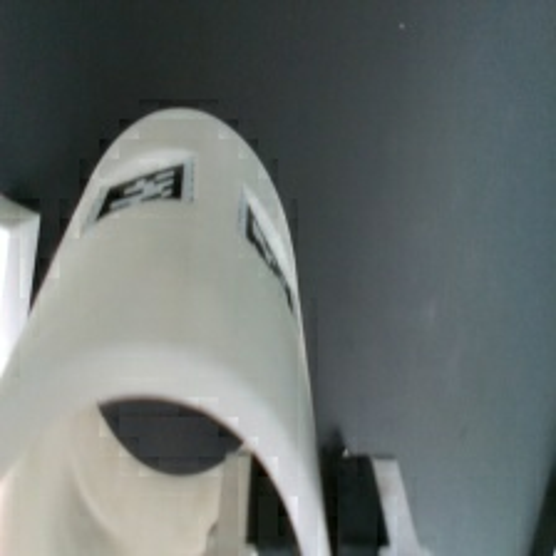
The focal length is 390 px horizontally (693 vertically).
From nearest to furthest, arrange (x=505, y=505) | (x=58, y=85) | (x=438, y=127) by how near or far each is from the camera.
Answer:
(x=58, y=85) < (x=438, y=127) < (x=505, y=505)

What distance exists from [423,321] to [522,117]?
0.295 ft

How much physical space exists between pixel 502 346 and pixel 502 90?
0.090m

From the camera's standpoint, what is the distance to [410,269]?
0.239 metres

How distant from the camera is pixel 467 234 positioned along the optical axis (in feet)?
0.790

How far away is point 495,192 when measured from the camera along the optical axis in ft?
0.786

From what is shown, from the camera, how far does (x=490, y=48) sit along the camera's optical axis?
229 millimetres

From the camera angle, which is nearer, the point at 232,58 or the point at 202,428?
the point at 232,58

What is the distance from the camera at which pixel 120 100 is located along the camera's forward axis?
20.8 cm

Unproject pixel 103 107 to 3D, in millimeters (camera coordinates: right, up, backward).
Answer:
(-94, 49, -207)

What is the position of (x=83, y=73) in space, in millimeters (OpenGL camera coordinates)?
(-103, 58, -204)

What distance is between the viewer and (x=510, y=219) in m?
0.243

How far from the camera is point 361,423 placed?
0.246 meters

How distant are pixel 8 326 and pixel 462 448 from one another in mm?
265

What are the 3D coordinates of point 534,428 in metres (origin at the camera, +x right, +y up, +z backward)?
(0.169, -0.058, -0.263)

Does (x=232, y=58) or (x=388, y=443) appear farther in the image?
(x=388, y=443)

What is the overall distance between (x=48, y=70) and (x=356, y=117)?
16.4 cm

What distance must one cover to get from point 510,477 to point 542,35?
6.29 inches

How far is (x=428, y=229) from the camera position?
23.7 centimetres

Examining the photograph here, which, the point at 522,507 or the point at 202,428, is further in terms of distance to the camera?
the point at 522,507

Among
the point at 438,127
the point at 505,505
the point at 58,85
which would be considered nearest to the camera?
the point at 58,85

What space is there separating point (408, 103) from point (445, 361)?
0.310 feet

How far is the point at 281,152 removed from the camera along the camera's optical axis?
0.221m
